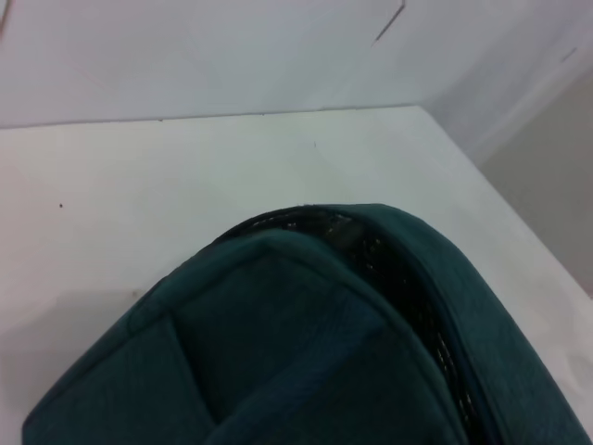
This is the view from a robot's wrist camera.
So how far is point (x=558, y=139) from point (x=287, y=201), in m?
1.172 metres
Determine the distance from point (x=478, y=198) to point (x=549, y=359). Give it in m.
0.246 metres
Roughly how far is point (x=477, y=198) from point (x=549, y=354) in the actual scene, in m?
0.238 metres
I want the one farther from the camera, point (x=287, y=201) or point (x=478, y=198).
point (x=478, y=198)
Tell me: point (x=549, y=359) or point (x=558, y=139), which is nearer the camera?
point (x=549, y=359)
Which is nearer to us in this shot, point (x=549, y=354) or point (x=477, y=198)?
point (x=549, y=354)
